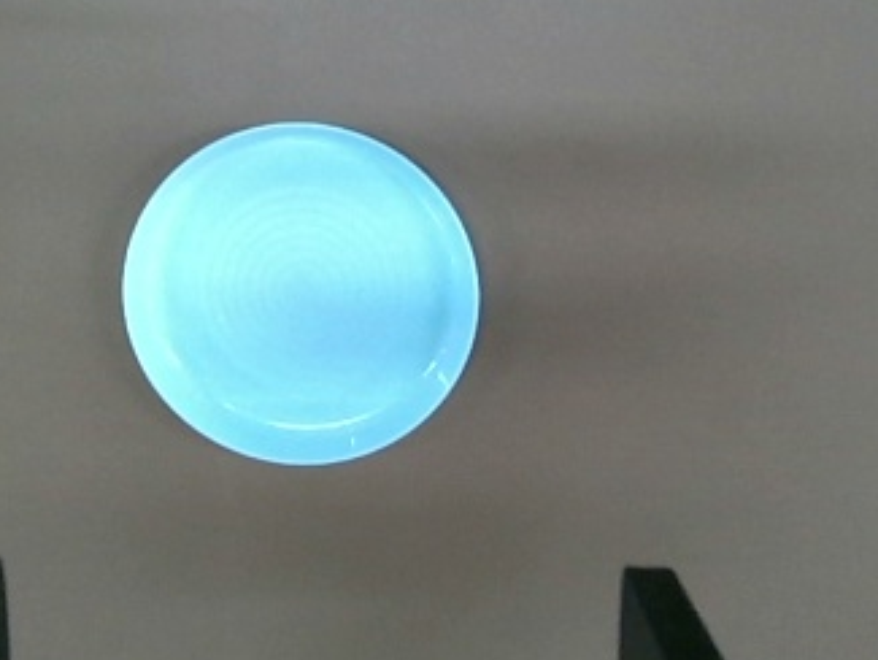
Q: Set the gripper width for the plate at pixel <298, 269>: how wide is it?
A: ~18.6 cm
